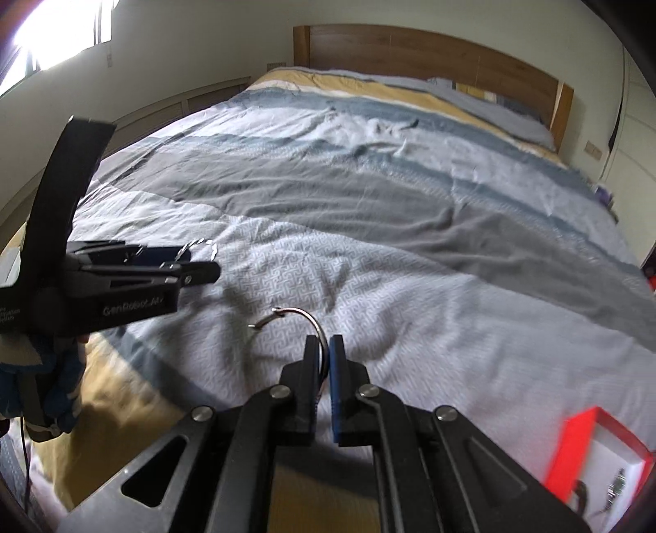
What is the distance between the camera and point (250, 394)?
0.143 m

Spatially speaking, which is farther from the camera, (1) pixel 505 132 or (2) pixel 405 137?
(1) pixel 505 132

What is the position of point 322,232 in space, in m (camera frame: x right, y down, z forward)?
(-0.002, -0.044, 0.253)

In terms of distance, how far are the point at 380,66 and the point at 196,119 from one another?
117.4 centimetres

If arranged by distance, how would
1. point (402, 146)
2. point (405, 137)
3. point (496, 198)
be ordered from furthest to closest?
1. point (405, 137)
2. point (402, 146)
3. point (496, 198)

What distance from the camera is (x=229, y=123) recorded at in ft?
1.920

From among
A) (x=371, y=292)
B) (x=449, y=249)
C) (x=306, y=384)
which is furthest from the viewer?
(x=449, y=249)

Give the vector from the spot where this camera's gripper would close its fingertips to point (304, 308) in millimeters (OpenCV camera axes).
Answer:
(-17, -11, 64)

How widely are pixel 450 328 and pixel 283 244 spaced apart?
0.168m

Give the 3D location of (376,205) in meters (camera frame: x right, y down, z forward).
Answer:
(0.062, -0.085, 0.290)

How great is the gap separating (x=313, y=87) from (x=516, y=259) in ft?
3.870

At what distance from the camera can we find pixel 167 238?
9.61 inches

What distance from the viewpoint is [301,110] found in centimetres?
67.7

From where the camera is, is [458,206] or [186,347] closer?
[186,347]

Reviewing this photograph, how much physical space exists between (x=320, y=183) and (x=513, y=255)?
26.5cm

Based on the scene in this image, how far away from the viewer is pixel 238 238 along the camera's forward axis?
24.6cm

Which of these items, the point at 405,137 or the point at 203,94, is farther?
the point at 203,94

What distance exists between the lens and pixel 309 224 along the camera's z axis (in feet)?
0.858

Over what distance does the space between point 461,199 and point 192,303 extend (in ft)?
1.201

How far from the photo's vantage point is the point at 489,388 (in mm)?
144

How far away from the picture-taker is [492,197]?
340 millimetres

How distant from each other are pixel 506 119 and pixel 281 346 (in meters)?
1.446

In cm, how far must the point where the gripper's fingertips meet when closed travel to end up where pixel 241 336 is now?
7.5

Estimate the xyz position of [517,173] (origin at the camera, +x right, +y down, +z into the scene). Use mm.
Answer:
(477, -253, 447)

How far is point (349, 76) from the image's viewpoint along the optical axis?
101.2 cm

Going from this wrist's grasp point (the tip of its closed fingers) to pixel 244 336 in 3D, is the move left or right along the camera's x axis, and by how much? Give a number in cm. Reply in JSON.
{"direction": "left", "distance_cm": 5.9}

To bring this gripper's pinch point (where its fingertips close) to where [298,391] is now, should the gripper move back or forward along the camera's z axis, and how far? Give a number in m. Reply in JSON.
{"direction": "back", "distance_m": 0.046}
